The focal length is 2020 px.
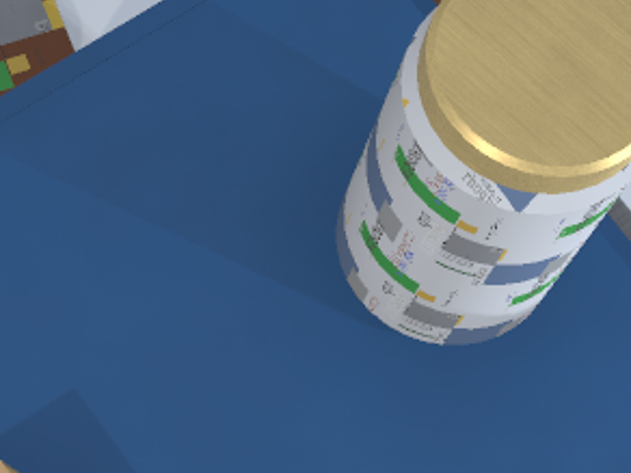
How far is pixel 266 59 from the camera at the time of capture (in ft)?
2.195

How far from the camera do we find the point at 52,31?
107.9 cm

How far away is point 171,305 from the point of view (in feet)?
2.070

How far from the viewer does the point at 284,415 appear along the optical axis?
62.3 centimetres

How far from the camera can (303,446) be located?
62.0cm
